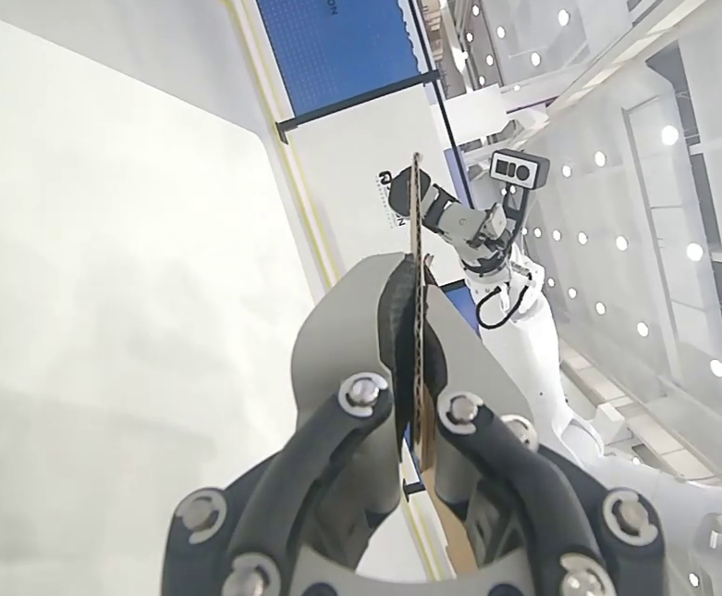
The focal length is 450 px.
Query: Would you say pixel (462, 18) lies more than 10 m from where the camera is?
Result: nope
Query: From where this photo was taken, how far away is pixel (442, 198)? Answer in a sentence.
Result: Pixel (442, 198) appears at a camera distance of 0.51 m.
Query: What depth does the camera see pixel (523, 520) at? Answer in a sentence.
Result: In this image, the depth of pixel (523, 520) is roughly 0.07 m.
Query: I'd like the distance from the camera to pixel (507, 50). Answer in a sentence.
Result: The picture puts pixel (507, 50) at a depth of 6.41 m.
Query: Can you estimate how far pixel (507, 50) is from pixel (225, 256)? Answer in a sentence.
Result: A string stretched from pixel (225, 256) to pixel (507, 50) would measure 7.38 m.
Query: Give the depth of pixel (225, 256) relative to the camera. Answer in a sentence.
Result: The depth of pixel (225, 256) is 0.50 m.
